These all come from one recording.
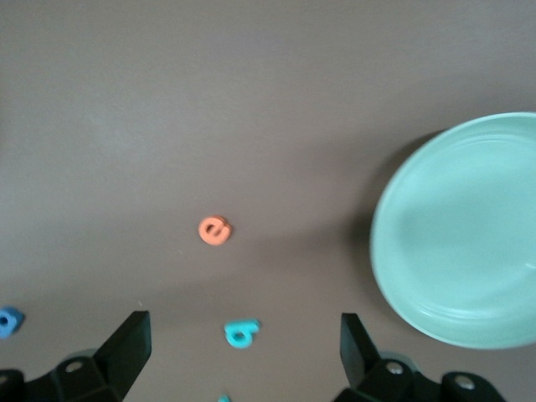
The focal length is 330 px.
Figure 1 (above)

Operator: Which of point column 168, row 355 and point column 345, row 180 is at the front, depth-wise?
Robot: point column 345, row 180
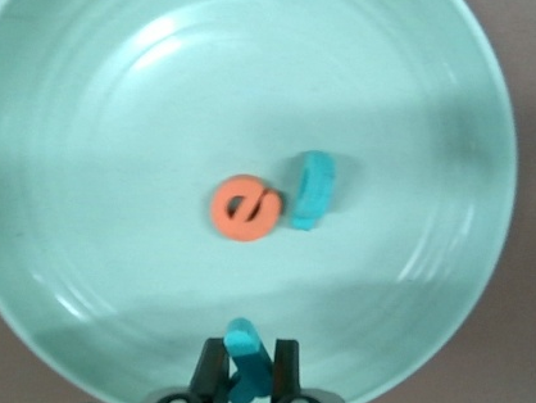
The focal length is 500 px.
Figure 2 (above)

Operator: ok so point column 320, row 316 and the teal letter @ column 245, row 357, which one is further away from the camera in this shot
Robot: point column 320, row 316
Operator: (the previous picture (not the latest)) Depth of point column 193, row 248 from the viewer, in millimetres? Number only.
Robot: 302
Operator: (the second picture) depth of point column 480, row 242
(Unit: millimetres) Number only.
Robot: 186
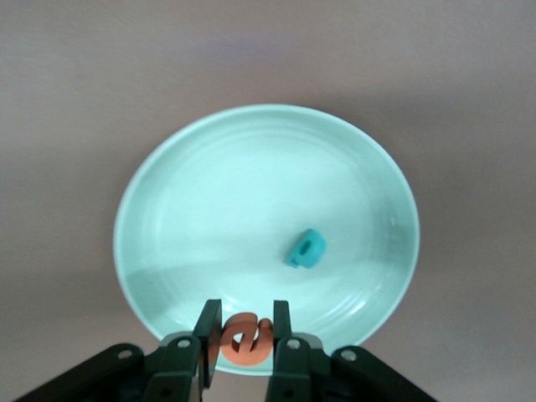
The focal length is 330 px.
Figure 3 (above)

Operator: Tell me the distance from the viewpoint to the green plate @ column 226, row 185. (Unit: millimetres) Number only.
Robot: 216
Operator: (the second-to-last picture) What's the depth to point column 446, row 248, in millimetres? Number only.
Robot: 195
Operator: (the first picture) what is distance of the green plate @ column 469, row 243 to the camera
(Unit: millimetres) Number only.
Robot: 281
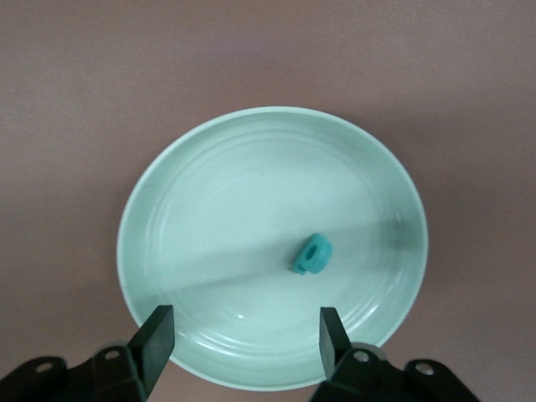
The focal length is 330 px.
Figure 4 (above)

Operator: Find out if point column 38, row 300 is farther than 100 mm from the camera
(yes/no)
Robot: Yes.
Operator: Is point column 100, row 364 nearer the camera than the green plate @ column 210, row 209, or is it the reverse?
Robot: point column 100, row 364
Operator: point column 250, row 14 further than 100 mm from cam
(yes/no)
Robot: Yes.
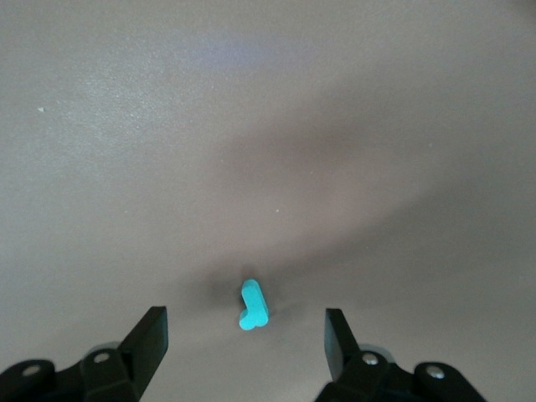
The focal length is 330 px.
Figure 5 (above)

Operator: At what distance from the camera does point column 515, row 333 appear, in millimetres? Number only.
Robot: 182
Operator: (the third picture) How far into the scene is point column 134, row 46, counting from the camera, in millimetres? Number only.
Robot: 188
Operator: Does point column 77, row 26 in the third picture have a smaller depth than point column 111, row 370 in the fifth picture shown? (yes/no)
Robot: No.
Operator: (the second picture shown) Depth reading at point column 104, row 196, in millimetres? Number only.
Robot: 197
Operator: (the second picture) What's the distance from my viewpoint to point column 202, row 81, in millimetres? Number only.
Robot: 187
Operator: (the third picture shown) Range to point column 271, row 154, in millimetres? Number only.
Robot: 210
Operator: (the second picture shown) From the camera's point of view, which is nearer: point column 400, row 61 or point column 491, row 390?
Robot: point column 400, row 61
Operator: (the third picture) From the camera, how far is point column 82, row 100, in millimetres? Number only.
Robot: 195
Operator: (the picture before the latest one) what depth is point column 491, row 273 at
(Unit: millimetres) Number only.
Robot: 252
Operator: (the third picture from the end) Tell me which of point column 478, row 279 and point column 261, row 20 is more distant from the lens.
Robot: point column 478, row 279
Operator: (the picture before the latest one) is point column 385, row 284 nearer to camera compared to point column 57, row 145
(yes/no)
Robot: No.
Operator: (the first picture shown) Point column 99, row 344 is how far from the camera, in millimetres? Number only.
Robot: 333
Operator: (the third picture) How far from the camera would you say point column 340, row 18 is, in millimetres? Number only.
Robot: 192
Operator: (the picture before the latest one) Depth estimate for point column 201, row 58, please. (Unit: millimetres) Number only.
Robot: 195
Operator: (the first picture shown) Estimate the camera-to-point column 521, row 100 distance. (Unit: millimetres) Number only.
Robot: 256
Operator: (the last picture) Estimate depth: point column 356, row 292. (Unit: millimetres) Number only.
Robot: 178
